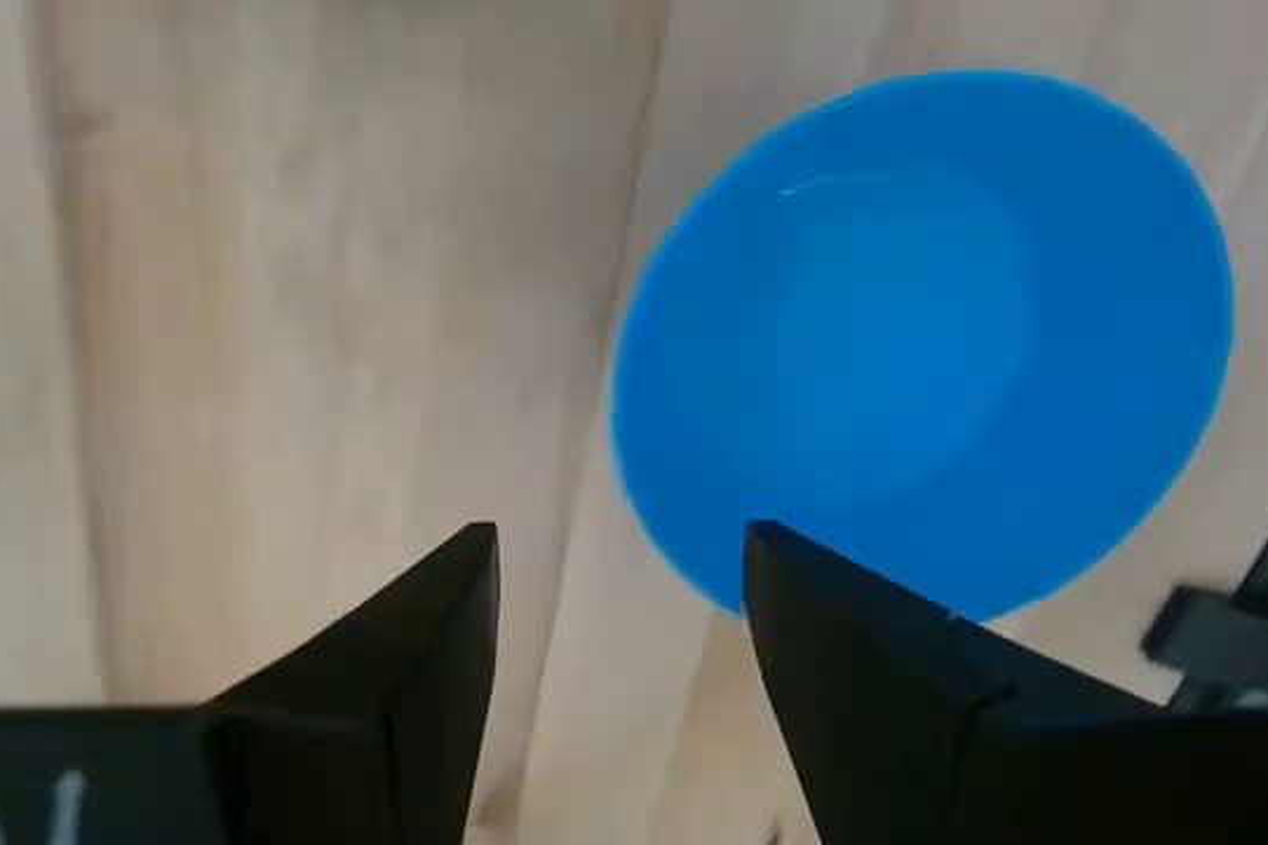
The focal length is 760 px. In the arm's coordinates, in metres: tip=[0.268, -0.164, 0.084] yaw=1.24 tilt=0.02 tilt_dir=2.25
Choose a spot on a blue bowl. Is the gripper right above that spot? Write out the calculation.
Blue bowl: at (928, 374)
Spot straight below the gripper: (594, 382)
Offset right in the image ≈ 0.087 m
Offset up in the image ≈ 0.003 m
Image right, in the arm's axes = (cos(yaw), sin(yaw)) = (cos(1.24), sin(1.24)) = (0.325, 0.946)
Image up, in the arm's axes = (-sin(yaw), cos(yaw)) = (-0.946, 0.325)
Move = offset right × image right + offset up × image up = 0.087 × (0.325, 0.946) + 0.003 × (-0.946, 0.325) = (0.025, 0.083) m
Goal = tip + move = (0.268, -0.164) + (0.025, 0.083) = (0.293, -0.081) m
Distance to move = √(0.025² + 0.083²) = 0.087 m
Lined up (within 0.02 m)? 0.087 ≥ 0.02, so no
